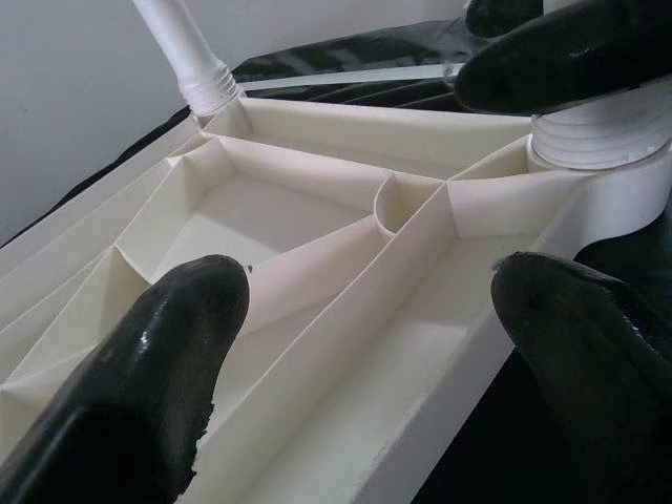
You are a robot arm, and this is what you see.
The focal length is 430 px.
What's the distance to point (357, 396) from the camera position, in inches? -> 6.0
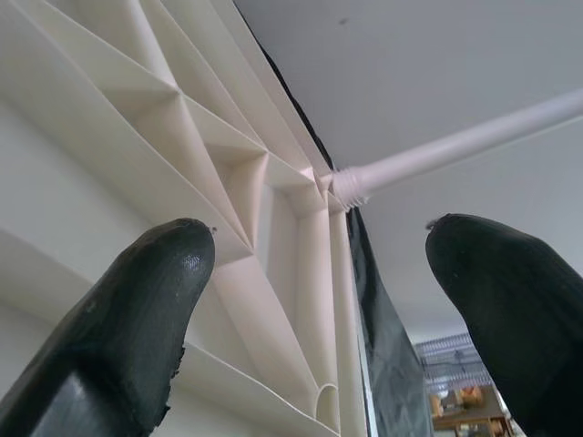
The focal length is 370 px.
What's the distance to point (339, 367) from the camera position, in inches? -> 11.3
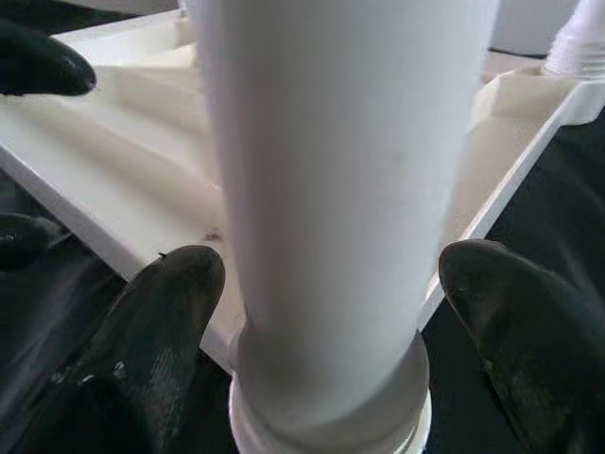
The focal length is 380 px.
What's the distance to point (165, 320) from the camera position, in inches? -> 2.8
